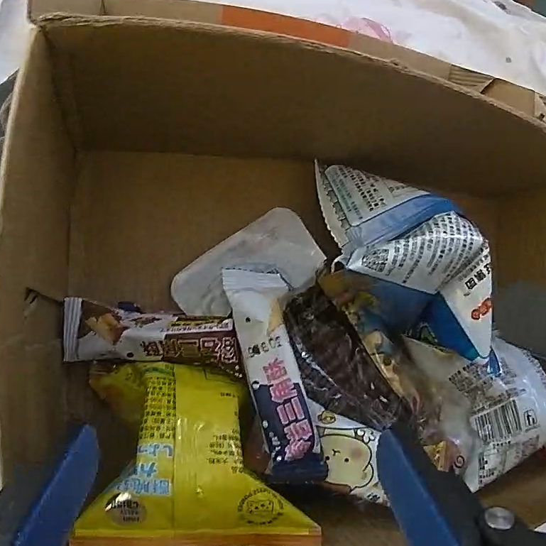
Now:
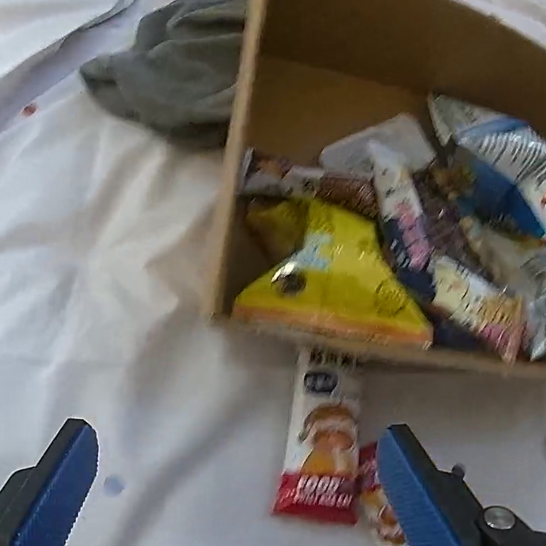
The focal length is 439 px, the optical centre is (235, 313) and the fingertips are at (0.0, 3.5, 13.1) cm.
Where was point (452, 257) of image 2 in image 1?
[350, 410]
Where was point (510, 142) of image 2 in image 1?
[426, 246]
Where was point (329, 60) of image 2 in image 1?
[176, 145]
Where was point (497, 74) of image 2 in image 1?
[402, 129]
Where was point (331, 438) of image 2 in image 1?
out of view
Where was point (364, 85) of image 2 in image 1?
[232, 165]
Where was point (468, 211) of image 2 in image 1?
[376, 327]
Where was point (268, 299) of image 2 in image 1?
[108, 529]
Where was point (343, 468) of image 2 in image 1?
out of view
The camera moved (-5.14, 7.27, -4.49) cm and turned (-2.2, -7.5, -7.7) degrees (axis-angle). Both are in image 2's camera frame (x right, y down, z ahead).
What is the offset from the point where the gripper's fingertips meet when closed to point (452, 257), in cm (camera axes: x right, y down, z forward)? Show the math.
In image 1: (350, 410)
Lens distortion: noticeable, but triangulation still works here
Corrected for the turn = (350, 410) rotated by (2.2, 7.5, 7.7) degrees = (399, 415)
Shift in y = 415 - 257 = 158 px
Pixels from centre = 415 - 313 = 102 px
Depth = (focal length * move down - pixels from centre * move ahead) / shift = (439 * 7.27 - 102 * (-4.49)) / 158 = (3191.53 - (-457.98)) / 158 = 3649.51 / 158 = 23.1 cm
Right of the camera ≈ 12.6 cm
Down from the camera ≈ -3.3 cm
From the fingertips = (right, down, depth) - fingertips = (12.6, -3.3, 23.1) - (0.0, 3.5, 13.1) = (12.6, -6.8, 10.0) cm
Between the fingers? no
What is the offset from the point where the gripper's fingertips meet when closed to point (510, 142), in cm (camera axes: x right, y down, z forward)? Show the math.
In image 1: (426, 246)
Lens distortion: too large to triangulate
Depth by eye ≈ 19.1 cm
Right of the camera ≈ 15.0 cm
Down from the camera ≈ -9.3 cm
From the fingertips = (right, down, depth) - fingertips = (15.0, -9.3, 19.1) - (0.0, 3.5, 13.1) = (15.0, -12.8, 6.0) cm
Between the fingers? no
